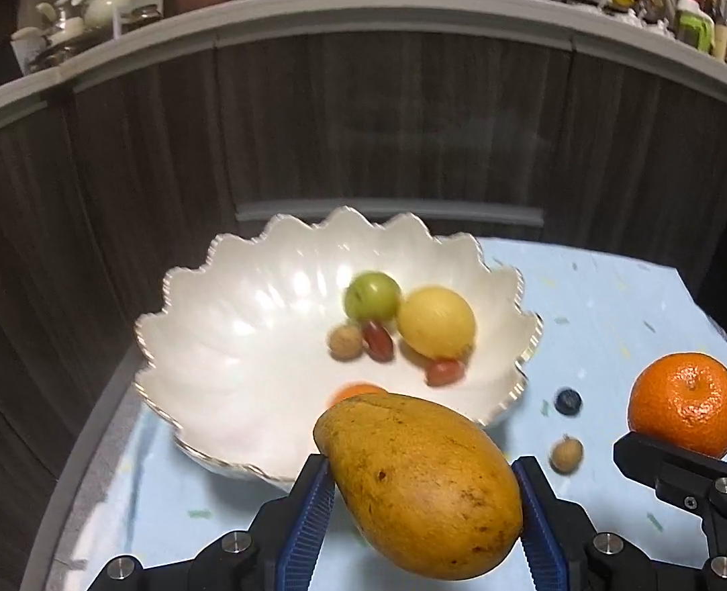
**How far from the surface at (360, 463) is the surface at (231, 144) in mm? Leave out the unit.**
720

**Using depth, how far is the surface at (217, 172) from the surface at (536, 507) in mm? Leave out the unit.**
778

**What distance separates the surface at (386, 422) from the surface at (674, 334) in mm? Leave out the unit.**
383

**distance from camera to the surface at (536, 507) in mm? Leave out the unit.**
82

